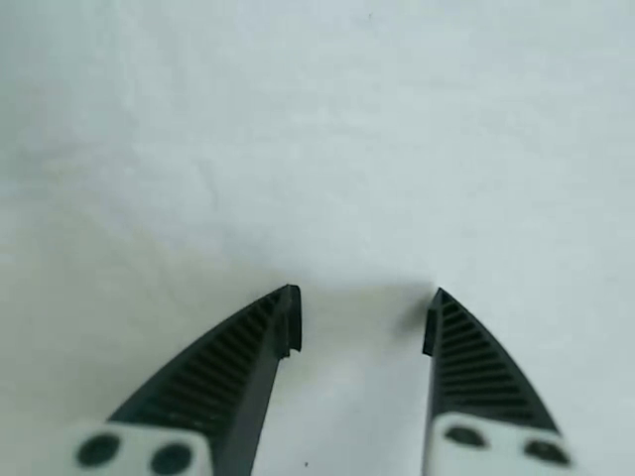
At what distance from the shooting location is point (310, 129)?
0.120 metres

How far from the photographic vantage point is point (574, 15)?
0.119 m

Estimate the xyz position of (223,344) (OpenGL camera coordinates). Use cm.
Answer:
(-2.4, -2.4, -10.2)

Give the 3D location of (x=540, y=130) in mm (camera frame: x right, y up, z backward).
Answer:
(58, 30, -123)

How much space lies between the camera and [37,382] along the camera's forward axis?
123 mm

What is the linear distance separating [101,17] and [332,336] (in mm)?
103

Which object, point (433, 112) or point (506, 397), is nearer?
point (506, 397)

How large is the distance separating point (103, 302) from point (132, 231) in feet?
0.070

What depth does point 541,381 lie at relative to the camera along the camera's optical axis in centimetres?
13.4

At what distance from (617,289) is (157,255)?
132 mm

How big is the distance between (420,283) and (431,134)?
4.1cm

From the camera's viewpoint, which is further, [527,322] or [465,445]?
[527,322]

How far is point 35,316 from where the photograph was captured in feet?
0.396

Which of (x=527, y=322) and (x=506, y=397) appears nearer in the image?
(x=506, y=397)

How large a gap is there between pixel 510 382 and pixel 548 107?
0.248ft

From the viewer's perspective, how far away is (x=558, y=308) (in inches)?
5.15

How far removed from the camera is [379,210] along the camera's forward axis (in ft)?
0.407

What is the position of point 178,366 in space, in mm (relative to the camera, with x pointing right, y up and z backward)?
(-31, -27, -94)

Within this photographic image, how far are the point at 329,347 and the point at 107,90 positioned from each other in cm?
9.1

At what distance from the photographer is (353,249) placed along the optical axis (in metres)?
0.125

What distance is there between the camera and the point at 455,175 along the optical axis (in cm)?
12.4
